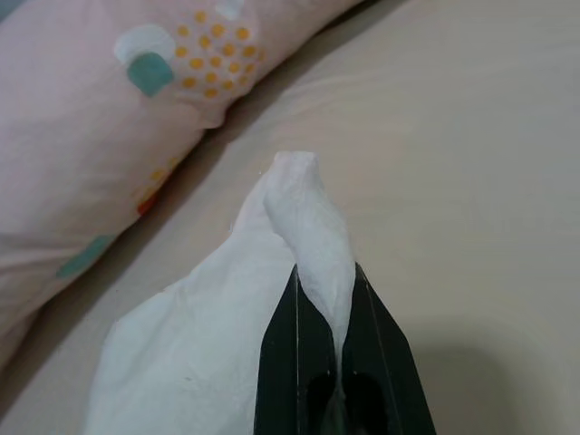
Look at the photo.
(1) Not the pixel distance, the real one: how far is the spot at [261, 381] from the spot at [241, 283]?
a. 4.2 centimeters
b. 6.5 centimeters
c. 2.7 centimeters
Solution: b
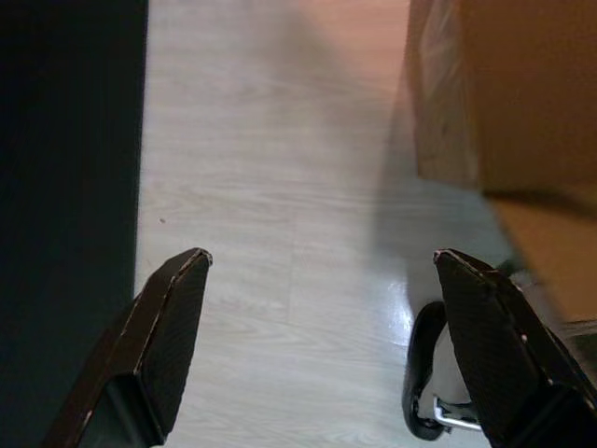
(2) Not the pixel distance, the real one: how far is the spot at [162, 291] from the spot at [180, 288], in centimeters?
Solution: 0.4 centimeters
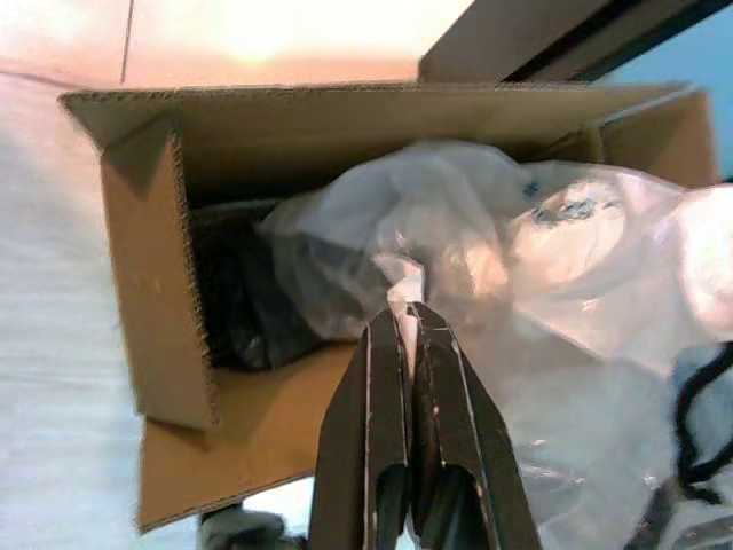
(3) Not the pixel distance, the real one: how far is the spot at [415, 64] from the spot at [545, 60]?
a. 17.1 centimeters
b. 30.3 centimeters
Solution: b
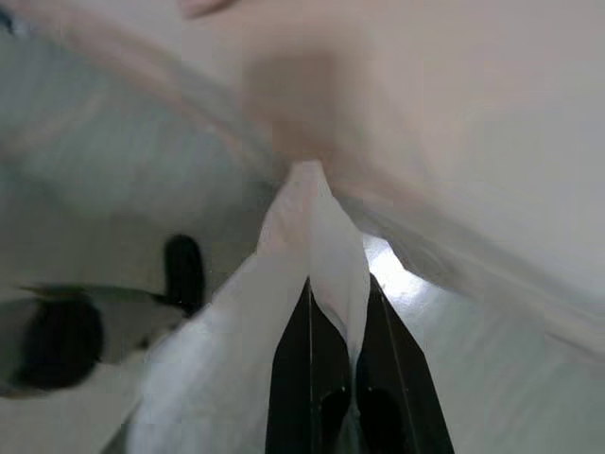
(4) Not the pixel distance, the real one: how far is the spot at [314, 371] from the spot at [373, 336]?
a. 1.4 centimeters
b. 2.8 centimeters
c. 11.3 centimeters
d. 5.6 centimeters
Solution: a
